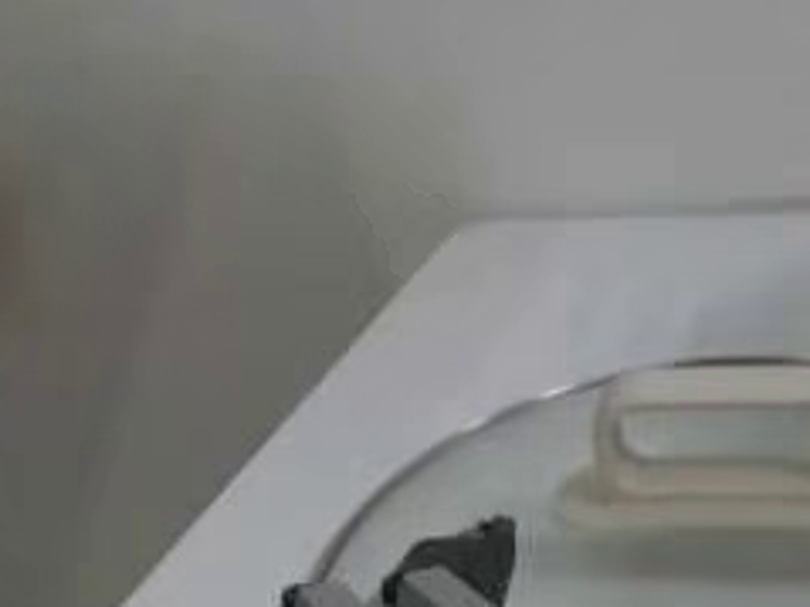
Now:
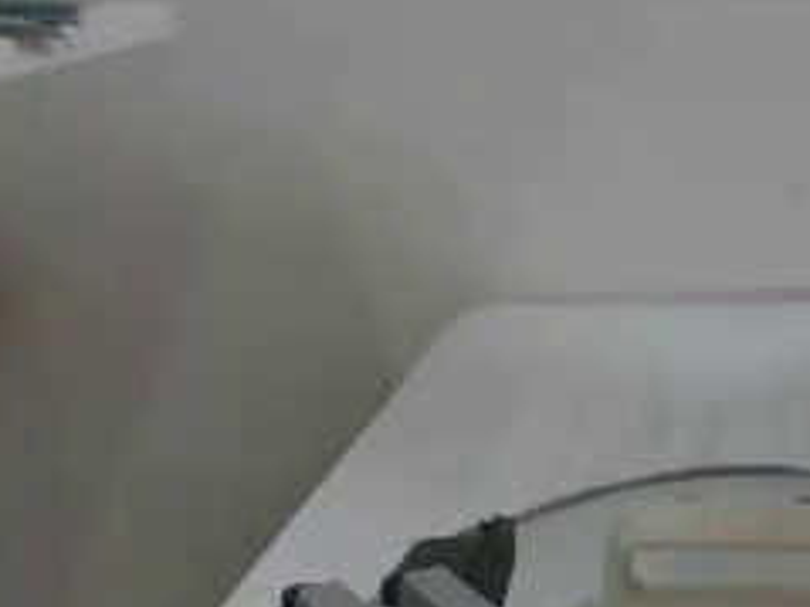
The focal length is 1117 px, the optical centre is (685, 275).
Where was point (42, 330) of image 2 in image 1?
[39, 253]
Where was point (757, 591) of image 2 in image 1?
[747, 455]
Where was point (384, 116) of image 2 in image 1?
[375, 29]
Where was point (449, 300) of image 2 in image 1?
[444, 216]
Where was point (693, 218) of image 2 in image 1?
[688, 128]
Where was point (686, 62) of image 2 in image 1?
out of view
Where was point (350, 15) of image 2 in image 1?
out of view
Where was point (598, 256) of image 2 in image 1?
[593, 168]
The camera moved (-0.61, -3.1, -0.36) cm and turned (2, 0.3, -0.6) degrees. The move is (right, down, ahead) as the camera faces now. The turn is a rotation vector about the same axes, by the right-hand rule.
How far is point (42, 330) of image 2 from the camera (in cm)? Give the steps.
In image 1: (39, 253)
Lens distortion: small
Corrected for the turn = (39, 253) rotated by (-2, -0.3, 0.6) degrees = (31, 285)
Parallax in y = 285 - 330 = -45 px
Pixels from centre = 285 - 275 = 10 px
Depth = (focal length * move down - pixels from centre * move ahead) / parallax = (1117 * (-3.1) - 10 * (-0.36)) / (-45) = (-3462.7 - (-3.6)) / (-45) = -3459.1 / (-45) = 76.9 cm
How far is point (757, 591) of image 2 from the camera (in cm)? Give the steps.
In image 1: (747, 455)
Lens distortion: small
Corrected for the turn = (747, 455) rotated by (-2, -0.3, 0.6) degrees = (739, 496)
Parallax in y = 496 - 591 = -95 px
Pixels from centre = 496 - 275 = 221 px
Depth = (focal length * move down - pixels from centre * move ahead) / parallax = (1117 * (-3.1) - 221 * (-0.36)) / (-95) = (-3462.7 - (-79.56)) / (-95) = -3383.14 / (-95) = 35.6 cm
